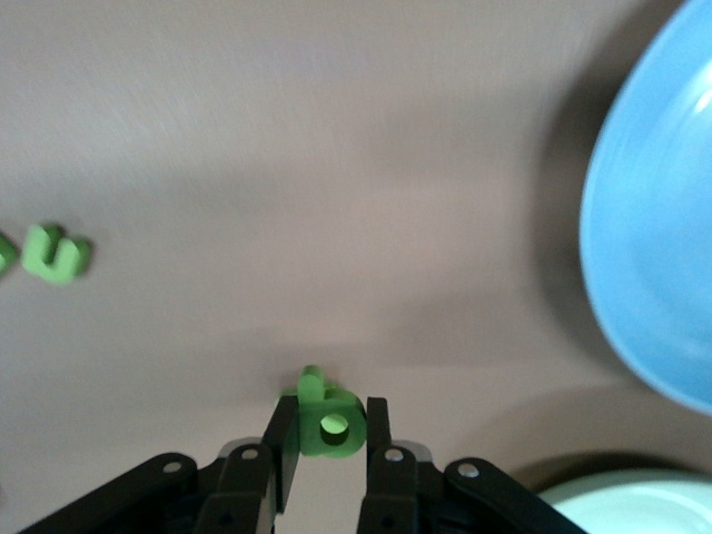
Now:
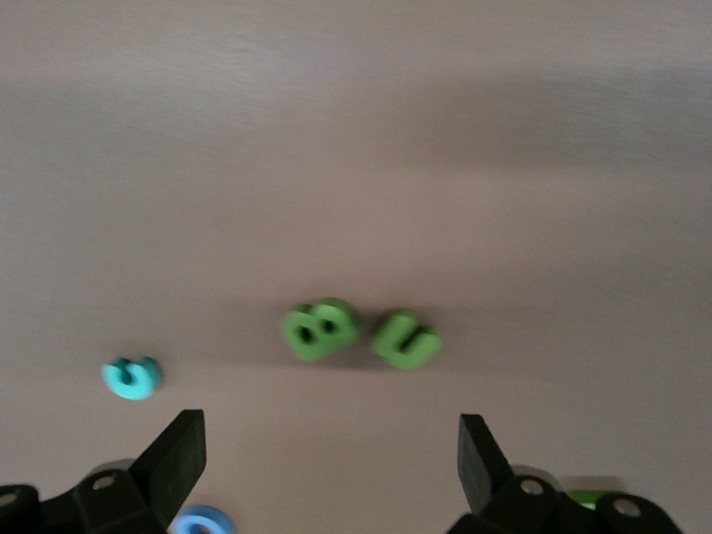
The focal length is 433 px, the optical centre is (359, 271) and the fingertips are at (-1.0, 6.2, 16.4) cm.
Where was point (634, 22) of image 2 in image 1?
out of view
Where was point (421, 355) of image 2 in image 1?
[67, 264]
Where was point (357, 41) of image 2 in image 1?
out of view
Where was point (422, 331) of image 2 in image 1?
[62, 241]
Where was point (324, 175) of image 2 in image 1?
out of view
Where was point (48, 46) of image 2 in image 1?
out of view
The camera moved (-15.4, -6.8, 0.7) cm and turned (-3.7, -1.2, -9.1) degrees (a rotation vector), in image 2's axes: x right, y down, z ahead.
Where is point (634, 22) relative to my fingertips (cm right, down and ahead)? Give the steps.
Match in image 1: out of view, so can't triangulate
Estimated depth ≈ 15.0 cm
Right of the camera = (x − centre x) × depth / focal length = (634 − 359) × 15.0 / 433 = 9.5 cm
Down from the camera = (y − centre y) × depth / focal length = (22 − 271) × 15.0 / 433 = -8.6 cm
From the fingertips = (right, down, depth) − fingertips = (9.5, -8.6, 15.0) − (-1.0, 6.2, 16.4) = (10.5, -14.8, -1.4) cm
Would the fingertips close on that exact spot? no
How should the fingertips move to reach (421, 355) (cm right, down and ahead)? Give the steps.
Match in image 1: (67, 264)
Lens distortion: small
With the camera's turn undone = (67, 264) rotated by (3.7, 1.2, 9.1) degrees = (85, 191)
Shift in x = 85 − 421 = -336 px
Pixels from centre = 85 − 359 = -274 px
Depth = (focal length × move right − pixels from centre × move ahead) / shift = (433 × (-15.4) − (-274) × 0.7) / (-336) = (-6668.2 − (-191.8)) / (-336) = -6476.4 / (-336) = 19.3 cm
Right of the camera = (x − centre x) × depth / focal length = (421 − 359) × 19.3 / 433 = 2.8 cm
Down from the camera = (y − centre y) × depth / focal length = (355 − 271) × 19.3 / 433 = 3.7 cm
From the fingertips = (right, down, depth) − fingertips = (2.8, 3.7, 19.3) − (-1.0, 6.2, 16.4) = (3.8, -2.5, 2.9) cm
Would the fingertips close on that exact spot? no
